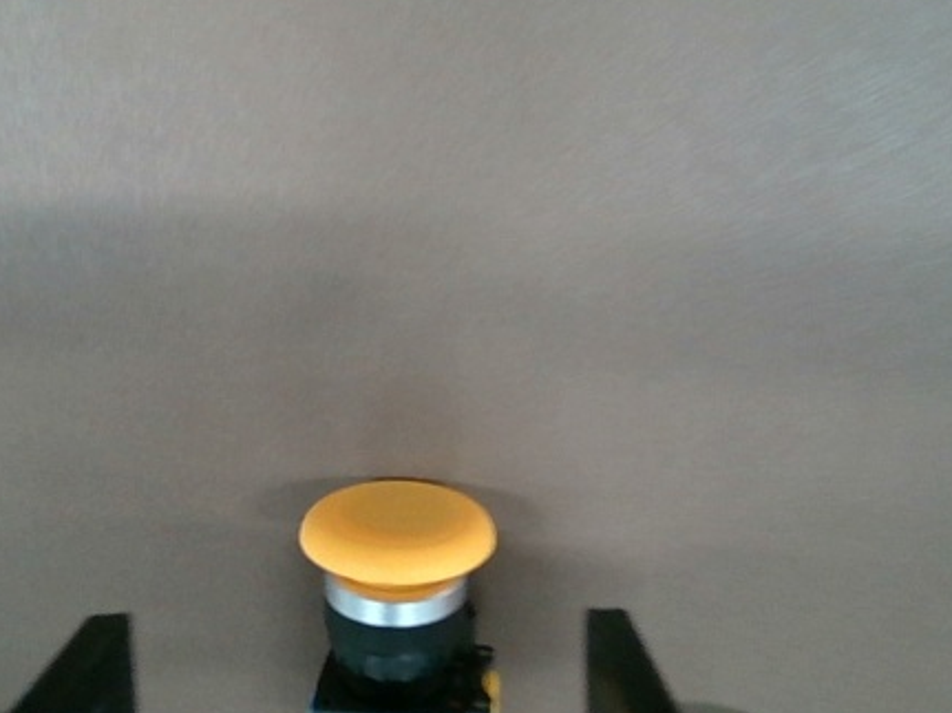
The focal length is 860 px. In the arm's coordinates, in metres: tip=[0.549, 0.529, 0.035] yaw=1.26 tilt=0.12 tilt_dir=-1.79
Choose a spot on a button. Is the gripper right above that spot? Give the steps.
Button: at (396, 639)
Going straight down, the gripper lands at: (362, 626)
Offset right in the picture ≈ 0.007 m
Offset up in the picture ≈ -0.003 m
Picture right, in the arm's axes = (cos(yaw), sin(yaw)) = (cos(1.26), sin(1.26)) = (0.306, 0.952)
Picture up, in the arm's axes = (-sin(yaw), cos(yaw)) = (-0.952, 0.306)
Move = offset right * picture right + offset up * picture up = 0.007 * (0.306, 0.952) + (-0.003) * (-0.952, 0.306) = (0.005, 0.006) m
New position = tip + move = (0.549, 0.529) + (0.005, 0.006) = (0.554, 0.535) m
Distance to move = sqrt(0.005^2 + 0.006^2) = 0.008 m
Lined up (within 0.02 m)? 0.008 < 0.02, so yes
